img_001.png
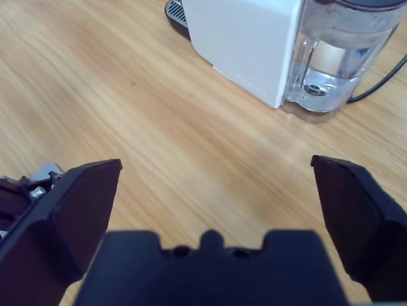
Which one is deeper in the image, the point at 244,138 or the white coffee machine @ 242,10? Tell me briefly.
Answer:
The point at 244,138, it's more distant.
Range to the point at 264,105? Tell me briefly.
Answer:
Approximately 360 millimetres.
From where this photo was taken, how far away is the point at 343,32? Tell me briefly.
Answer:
Approximately 208 millimetres.
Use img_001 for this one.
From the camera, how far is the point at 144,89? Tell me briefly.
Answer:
The depth is 406 millimetres.
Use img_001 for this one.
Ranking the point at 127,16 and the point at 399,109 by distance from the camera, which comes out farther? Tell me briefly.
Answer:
My answer is the point at 127,16.
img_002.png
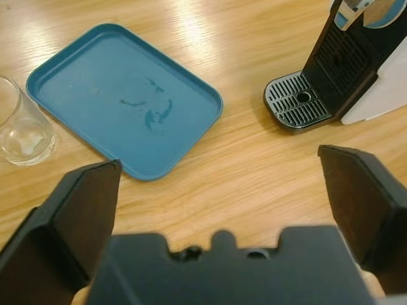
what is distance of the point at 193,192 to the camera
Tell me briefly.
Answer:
It's about 317 millimetres away.
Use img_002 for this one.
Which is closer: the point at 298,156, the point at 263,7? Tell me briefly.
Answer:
Pretty sure it's the point at 298,156.
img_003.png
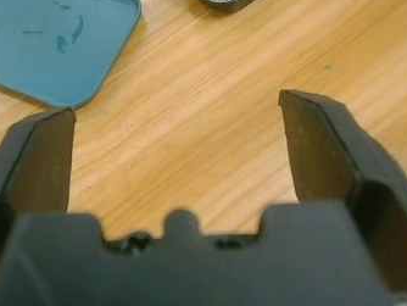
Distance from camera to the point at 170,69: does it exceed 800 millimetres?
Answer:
no
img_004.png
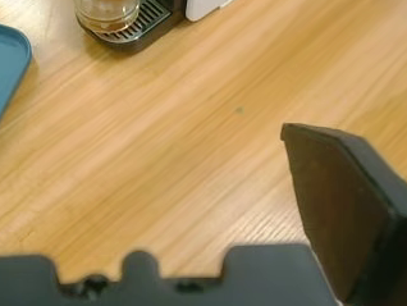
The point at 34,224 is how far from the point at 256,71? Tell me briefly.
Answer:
Somewhere around 267 millimetres.
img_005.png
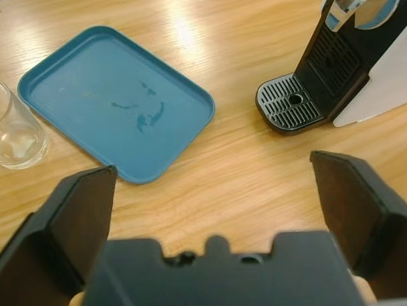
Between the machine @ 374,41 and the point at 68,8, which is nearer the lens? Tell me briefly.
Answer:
The machine @ 374,41 is in front.
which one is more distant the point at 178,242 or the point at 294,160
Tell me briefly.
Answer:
The point at 294,160, it's more distant.
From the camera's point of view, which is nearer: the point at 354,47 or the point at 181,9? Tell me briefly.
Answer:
The point at 354,47 is nearer.
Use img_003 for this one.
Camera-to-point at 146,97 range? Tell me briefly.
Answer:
About 380 millimetres from the camera.
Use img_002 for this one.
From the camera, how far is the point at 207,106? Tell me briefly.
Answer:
Depth: 370 millimetres.
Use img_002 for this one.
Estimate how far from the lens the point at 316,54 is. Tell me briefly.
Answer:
Looks like 336 millimetres.
